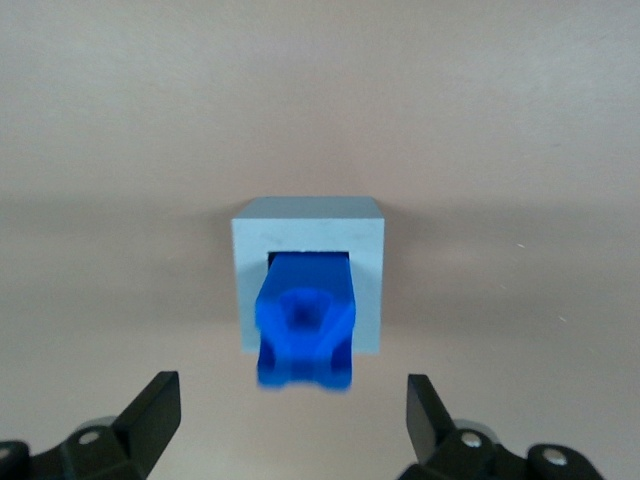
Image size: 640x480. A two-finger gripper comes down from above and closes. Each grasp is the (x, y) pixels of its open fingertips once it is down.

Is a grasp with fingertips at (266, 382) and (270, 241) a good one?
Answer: Yes

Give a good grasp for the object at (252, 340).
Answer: [[231, 350], [389, 315]]

